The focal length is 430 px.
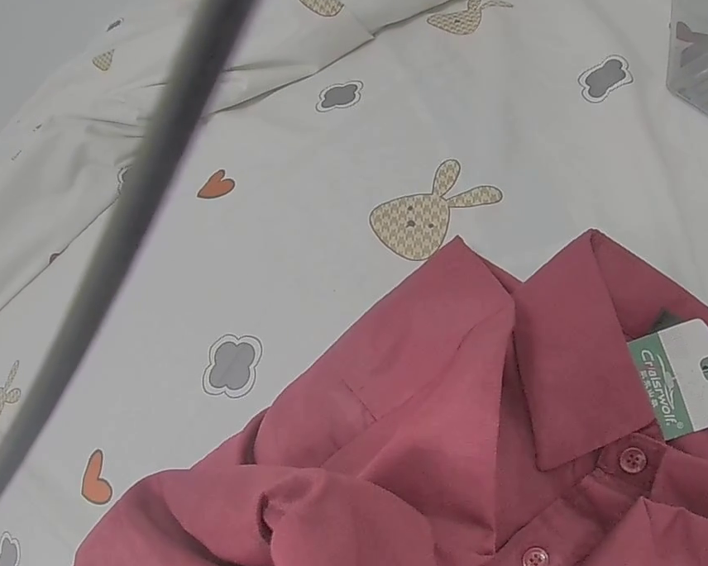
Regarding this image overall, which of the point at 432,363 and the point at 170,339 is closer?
the point at 432,363

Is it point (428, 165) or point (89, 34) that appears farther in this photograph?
point (89, 34)

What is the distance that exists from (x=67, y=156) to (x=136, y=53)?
229 mm

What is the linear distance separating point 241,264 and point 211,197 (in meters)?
0.099

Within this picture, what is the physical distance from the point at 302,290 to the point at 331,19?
289mm

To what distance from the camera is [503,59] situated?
0.354 m

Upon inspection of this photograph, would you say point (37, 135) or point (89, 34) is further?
point (89, 34)

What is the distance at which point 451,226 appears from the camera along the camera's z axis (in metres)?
0.272

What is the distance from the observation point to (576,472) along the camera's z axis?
16.1cm

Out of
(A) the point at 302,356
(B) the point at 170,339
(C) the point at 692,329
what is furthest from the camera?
(B) the point at 170,339

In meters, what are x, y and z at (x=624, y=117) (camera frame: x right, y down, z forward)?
(0.188, -0.125, 0.275)

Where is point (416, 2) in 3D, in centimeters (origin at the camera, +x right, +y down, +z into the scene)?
(6.2, -29.2, 42.0)

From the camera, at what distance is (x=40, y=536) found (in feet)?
0.830

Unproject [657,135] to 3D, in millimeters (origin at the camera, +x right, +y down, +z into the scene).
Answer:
(203, -111, 259)

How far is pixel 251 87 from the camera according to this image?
0.433m

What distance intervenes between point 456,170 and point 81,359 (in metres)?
0.338

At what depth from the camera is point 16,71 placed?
710 mm

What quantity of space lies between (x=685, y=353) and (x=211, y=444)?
265 millimetres

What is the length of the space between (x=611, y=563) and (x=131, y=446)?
29.5cm

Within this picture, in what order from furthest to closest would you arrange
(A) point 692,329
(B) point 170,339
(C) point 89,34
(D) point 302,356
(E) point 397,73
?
(C) point 89,34 > (E) point 397,73 > (B) point 170,339 > (D) point 302,356 > (A) point 692,329

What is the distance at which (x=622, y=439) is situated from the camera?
15.6cm

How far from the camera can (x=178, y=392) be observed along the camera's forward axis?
0.910 feet

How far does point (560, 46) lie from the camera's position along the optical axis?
343 millimetres
